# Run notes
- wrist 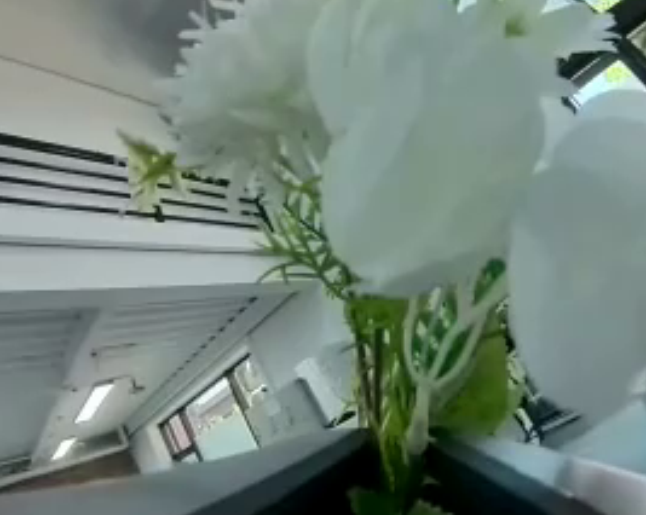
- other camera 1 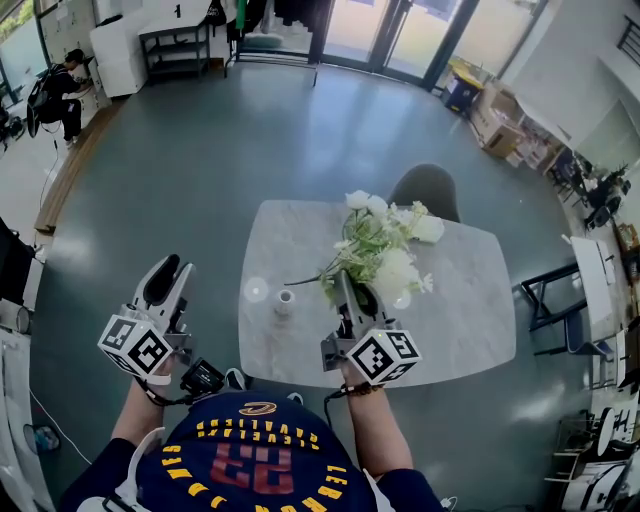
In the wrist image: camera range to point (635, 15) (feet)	6.8
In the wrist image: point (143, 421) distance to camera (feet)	19.7
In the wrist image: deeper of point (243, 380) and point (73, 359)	point (243, 380)
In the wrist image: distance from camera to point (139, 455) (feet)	20.5
